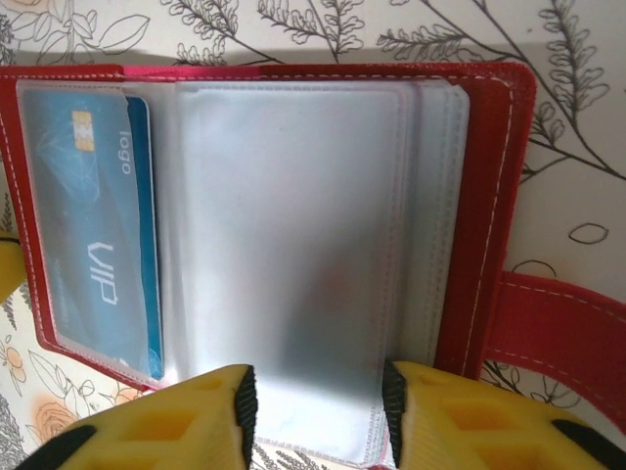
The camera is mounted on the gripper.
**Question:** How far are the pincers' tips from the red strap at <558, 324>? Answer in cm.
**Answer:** ~5.4 centimetres

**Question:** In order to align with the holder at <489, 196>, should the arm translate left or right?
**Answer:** right

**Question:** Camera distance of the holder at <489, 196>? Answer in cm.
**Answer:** ~7.7 centimetres

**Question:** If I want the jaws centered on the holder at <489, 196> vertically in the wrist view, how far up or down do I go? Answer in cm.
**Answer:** up by 4.6 centimetres

